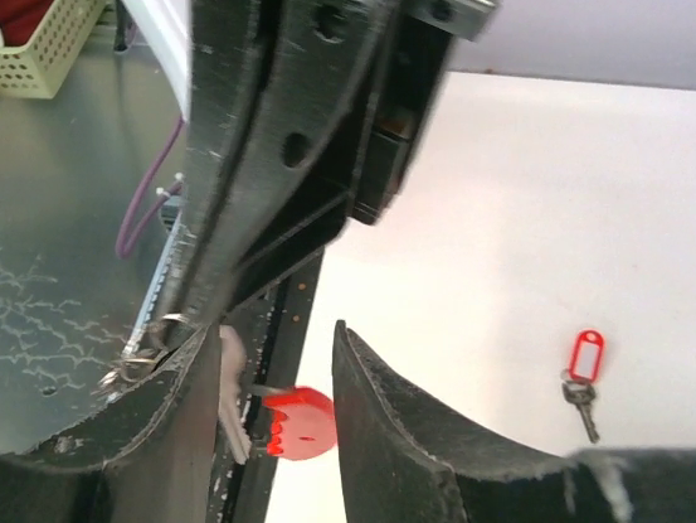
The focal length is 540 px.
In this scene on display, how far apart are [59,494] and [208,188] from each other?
11.5 centimetres

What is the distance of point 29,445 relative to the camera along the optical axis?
442mm

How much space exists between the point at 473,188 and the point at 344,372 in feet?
1.673

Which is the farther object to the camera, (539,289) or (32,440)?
(539,289)

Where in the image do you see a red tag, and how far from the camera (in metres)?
(584, 371), 0.491 metres

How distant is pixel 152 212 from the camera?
0.570 meters

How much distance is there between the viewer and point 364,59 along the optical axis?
0.397ft

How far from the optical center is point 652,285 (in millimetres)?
542

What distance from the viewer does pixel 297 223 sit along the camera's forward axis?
17.0 cm

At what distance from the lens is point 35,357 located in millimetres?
484

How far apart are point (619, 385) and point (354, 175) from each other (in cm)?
41.6

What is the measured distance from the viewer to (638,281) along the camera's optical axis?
54.4cm

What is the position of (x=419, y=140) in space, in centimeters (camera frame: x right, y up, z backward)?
(2.2, 3.8, -17.5)

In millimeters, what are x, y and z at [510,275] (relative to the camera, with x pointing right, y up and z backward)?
(154, -14, -547)

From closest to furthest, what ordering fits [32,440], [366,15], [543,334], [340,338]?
1. [366,15]
2. [340,338]
3. [32,440]
4. [543,334]

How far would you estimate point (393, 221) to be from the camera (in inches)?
22.78

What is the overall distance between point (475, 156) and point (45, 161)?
1.635 feet

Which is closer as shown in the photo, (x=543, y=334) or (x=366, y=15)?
(x=366, y=15)
